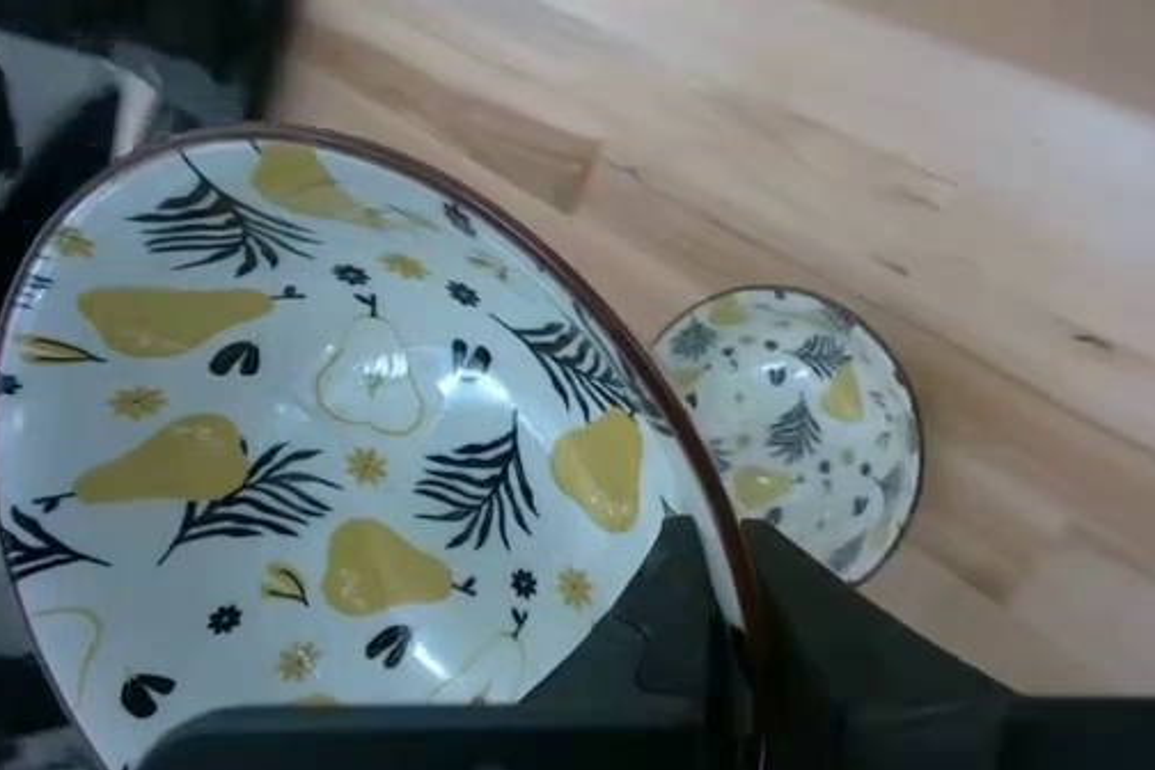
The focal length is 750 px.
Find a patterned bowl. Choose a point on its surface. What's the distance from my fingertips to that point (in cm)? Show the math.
Where the fingertips would meet: pixel (722, 544), depth ≈ 10.9 cm
Patterned bowl: pixel (787, 374), depth ≈ 30.1 cm
Forward = object depth - fingertip depth = 30.1 - 10.9 = 19.2 cm
Right of the fingertips ≈ 4.5 cm
Down from the fingertips ≈ -3.6 cm
Straight-line distance = √(forward² + right² + down²) = √(19.2² + 4.5² + (-3.6)²) = 20.0 cm
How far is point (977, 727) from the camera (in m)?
0.040
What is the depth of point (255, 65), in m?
0.490
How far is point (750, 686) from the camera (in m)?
0.085
